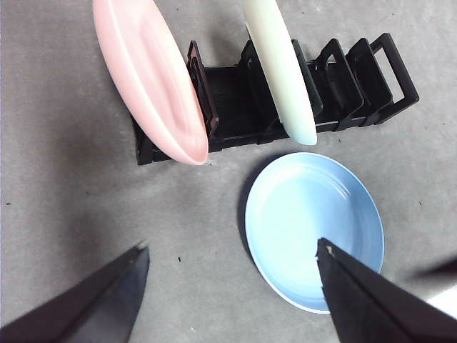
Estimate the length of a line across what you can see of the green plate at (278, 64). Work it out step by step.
Real size ≈ 3.5 cm
Opposite edges: (265, 77), (298, 65)
Size in pixels = √((298 - 265)² + (77 - 65)²) = 35 px
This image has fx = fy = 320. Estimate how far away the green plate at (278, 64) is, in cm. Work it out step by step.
Depth = focal length · real size / size in pixels = 320 · 3.5 / 35 = 32.0 cm
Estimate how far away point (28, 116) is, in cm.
35.6
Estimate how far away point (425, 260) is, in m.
0.474
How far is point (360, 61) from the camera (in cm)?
49.6
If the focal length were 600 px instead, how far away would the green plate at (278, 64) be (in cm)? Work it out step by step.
Depth = focal length · real size / size in pixels = 600 · 3.5 / 35 = 60.0 cm
